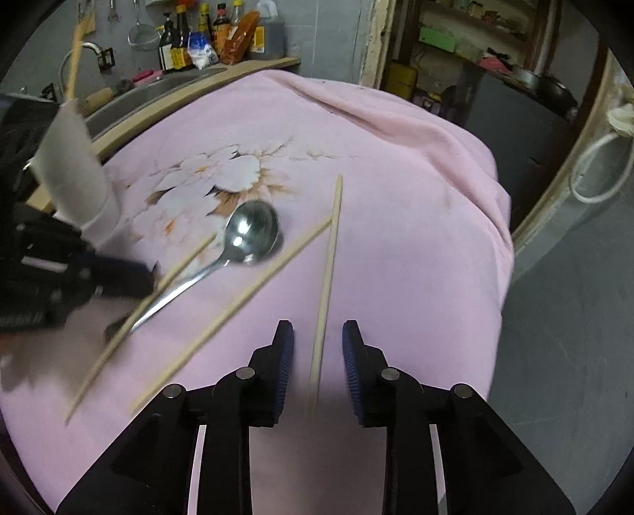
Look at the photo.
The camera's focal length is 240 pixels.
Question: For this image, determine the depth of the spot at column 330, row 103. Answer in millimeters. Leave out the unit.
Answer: 273

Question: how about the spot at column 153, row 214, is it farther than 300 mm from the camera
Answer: no

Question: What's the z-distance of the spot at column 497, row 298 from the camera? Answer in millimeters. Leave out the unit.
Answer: 151

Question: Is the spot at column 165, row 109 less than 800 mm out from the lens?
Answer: yes

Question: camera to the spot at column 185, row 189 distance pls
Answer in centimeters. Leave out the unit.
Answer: 19

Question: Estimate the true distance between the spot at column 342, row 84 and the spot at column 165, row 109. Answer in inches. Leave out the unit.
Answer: 13

